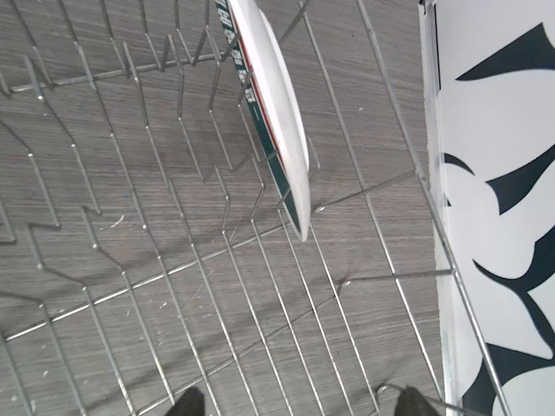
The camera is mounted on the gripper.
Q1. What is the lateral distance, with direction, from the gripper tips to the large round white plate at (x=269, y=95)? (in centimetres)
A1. Laterally, the large round white plate at (x=269, y=95) lies away from the gripper tips by 1.3 cm to the left.

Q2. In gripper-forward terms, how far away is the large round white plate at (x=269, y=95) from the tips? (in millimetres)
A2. Looking down the gripper's axis, the fingertips are behind the large round white plate at (x=269, y=95) by 81 mm.

